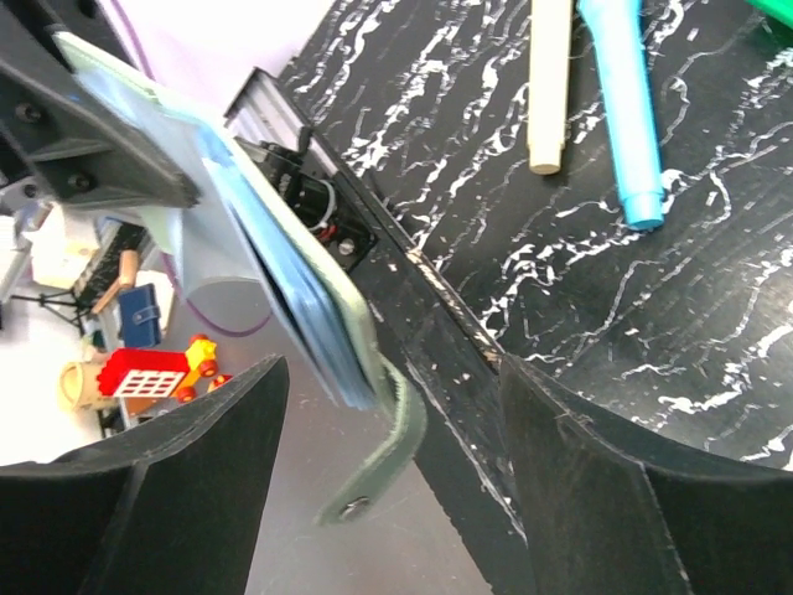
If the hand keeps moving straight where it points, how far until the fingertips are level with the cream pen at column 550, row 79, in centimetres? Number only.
34.3

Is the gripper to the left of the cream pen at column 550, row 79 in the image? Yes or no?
yes

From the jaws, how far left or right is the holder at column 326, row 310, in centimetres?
left: 1.6

